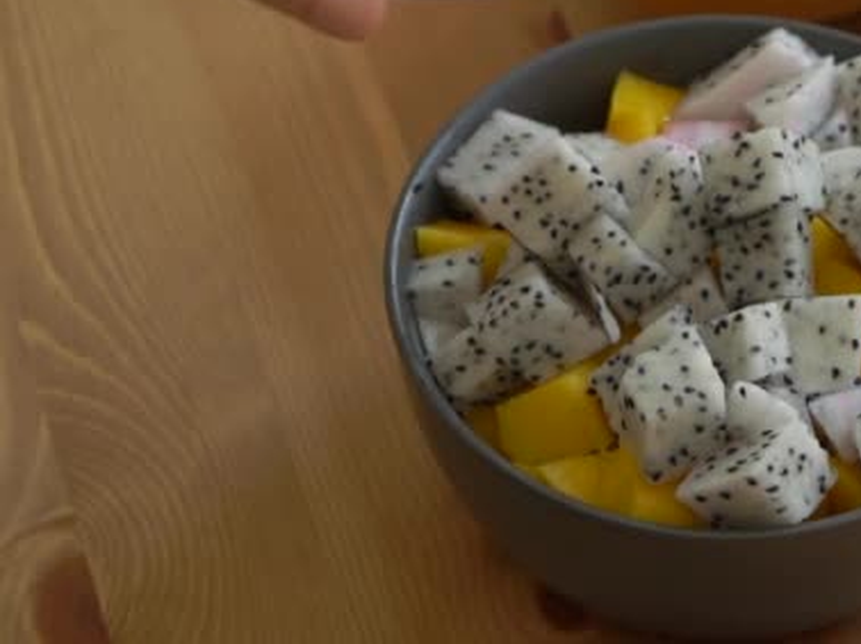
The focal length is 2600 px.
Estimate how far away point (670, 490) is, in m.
0.550
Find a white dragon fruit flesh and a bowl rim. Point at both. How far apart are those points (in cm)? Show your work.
White dragon fruit flesh: pixel (761, 481), depth ≈ 52.9 cm
Bowl rim: pixel (704, 533), depth ≈ 53.1 cm
Offset in the image plane ≈ 1.6 cm
Depth offset = 53.1 - 52.9 = 0.2 cm
Total distance = √(offset in the image plane² + depth offset²) = √(1.6² + 0.2²) = 1.6 cm
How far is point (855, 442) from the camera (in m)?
0.554
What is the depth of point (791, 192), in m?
0.574
